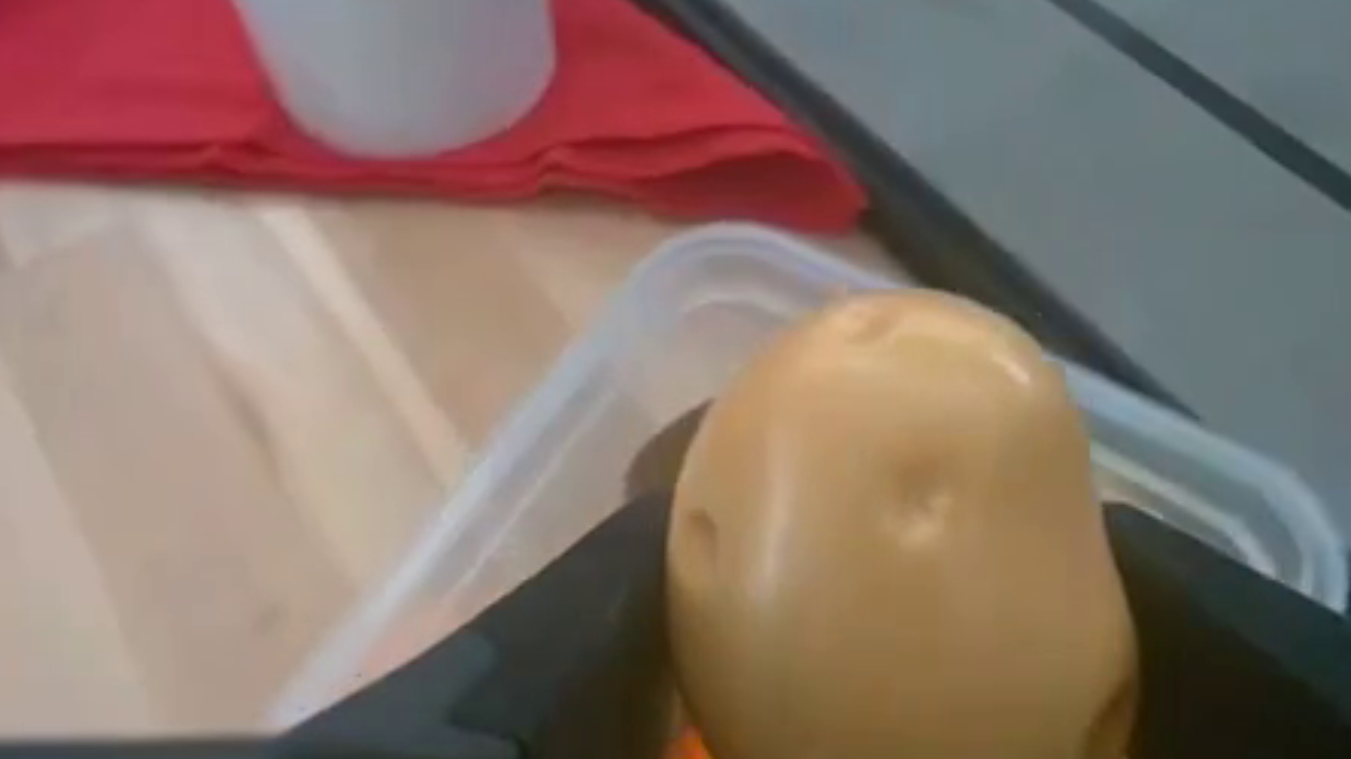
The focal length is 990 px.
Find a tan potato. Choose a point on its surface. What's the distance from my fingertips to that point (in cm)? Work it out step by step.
Where the fingertips would meet: pixel (892, 557), depth ≈ 10.9 cm
Tan potato: pixel (903, 636), depth ≈ 8.0 cm
Ahead = object depth - fingertip depth = 8.0 - 10.9 = -2.9 cm
Right of the fingertips ≈ -0.2 cm
Down from the fingertips ≈ 0.1 cm
Total distance = √(ahead² + right² + down²) = √((-2.9)² + (-0.2)² + 0.1²) = 2.9 cm
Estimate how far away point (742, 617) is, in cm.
8.0
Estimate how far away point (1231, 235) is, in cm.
151.4
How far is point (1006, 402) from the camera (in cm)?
8.3
